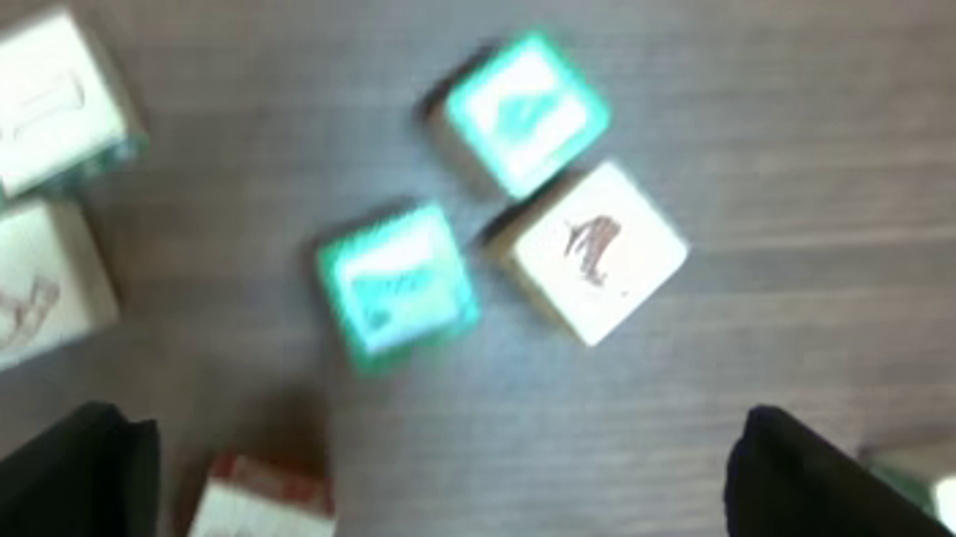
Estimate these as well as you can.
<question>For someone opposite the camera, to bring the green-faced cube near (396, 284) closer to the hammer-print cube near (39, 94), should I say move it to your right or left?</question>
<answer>right</answer>
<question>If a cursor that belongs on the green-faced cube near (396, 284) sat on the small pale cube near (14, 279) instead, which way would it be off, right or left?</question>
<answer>left</answer>
